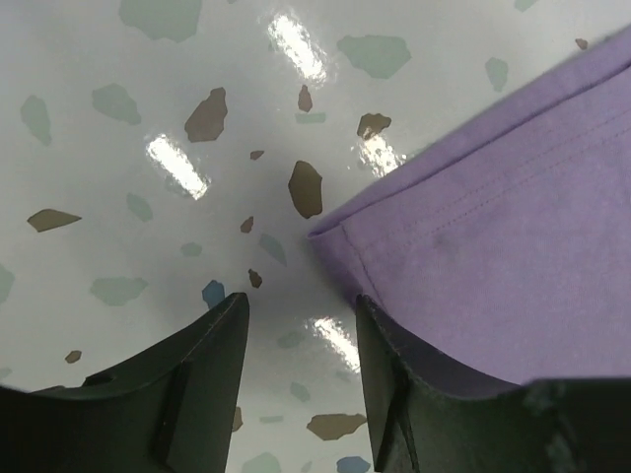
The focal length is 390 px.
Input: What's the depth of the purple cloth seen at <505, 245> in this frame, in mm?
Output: 153
